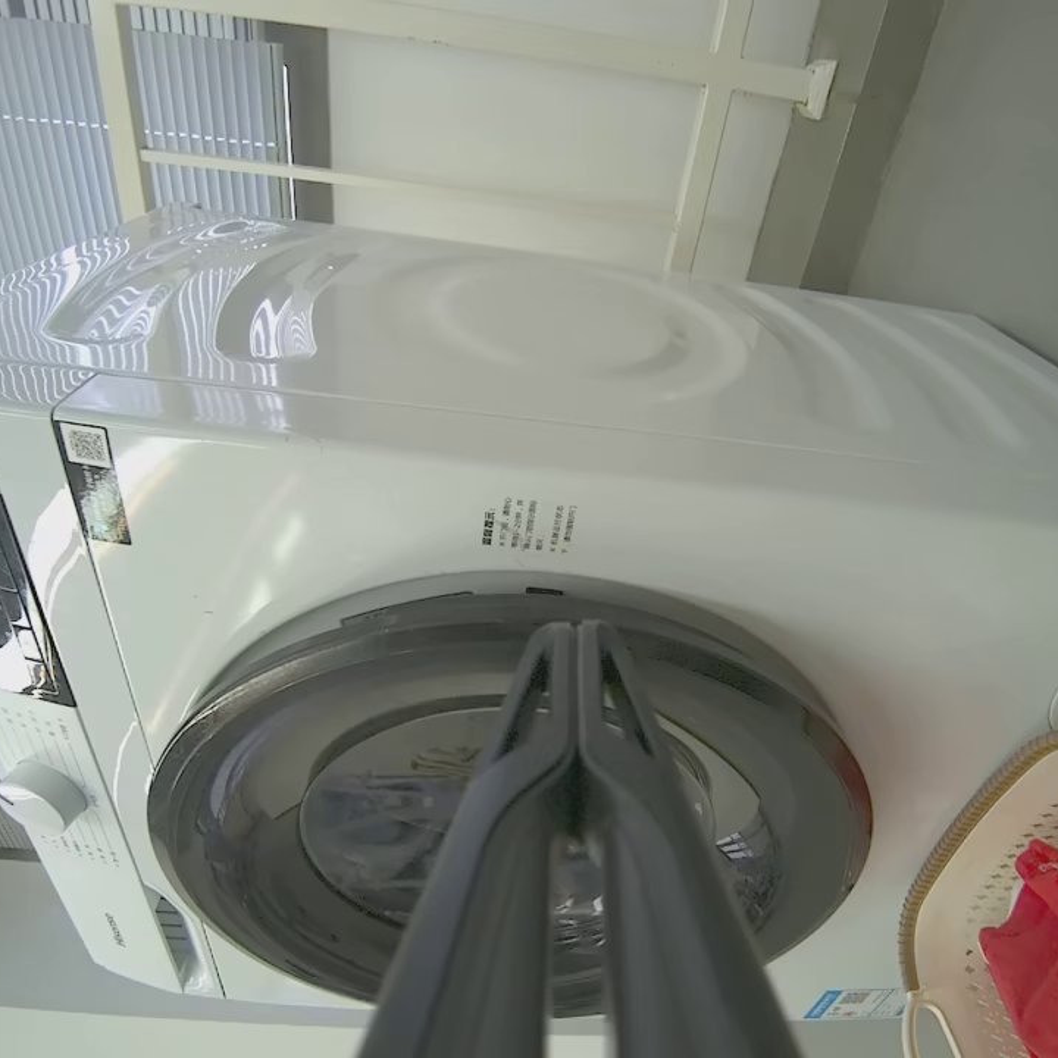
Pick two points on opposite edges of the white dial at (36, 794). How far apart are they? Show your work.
Physical size: about 5.4 cm
Edges: (11, 769), (66, 825)
Size in the image = sqrt((66 - 11)^2 + (825 - 769)^2) = 78 px
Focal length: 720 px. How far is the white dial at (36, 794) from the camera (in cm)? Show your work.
Depth = focal length * physical size / size in the image = 720 * 5.4 / 78 = 49.8 cm
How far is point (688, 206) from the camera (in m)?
1.124
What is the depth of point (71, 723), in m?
0.465
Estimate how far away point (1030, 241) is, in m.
0.716
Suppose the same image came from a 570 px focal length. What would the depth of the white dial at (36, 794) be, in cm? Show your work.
Depth = focal length * physical size / size in the image = 570 * 5.4 / 78 = 39.5 cm
